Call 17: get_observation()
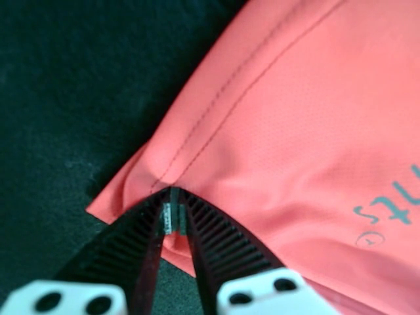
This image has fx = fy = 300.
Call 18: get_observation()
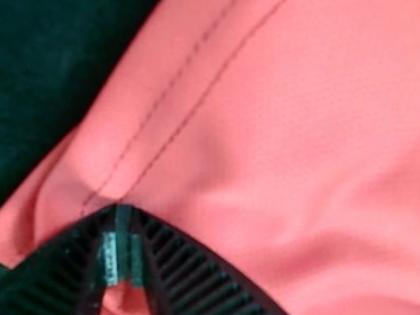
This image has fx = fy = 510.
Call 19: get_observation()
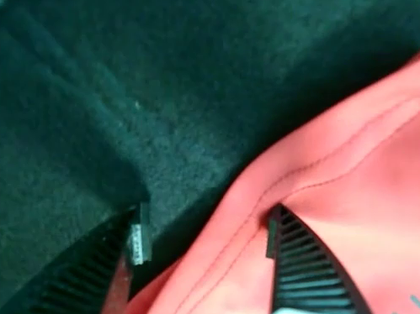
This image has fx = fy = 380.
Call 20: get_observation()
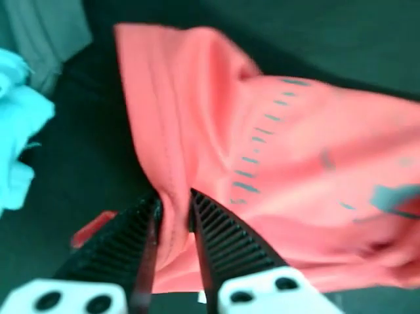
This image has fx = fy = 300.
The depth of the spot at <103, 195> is 0.198 metres.
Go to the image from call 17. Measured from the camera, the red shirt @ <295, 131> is 0.122 metres away.
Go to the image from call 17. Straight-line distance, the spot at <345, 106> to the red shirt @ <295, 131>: 0.022 metres.
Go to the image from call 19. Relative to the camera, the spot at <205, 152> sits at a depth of 0.146 metres.
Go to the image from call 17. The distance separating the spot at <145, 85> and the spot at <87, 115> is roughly 0.028 metres.
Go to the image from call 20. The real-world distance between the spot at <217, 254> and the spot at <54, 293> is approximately 0.045 metres.
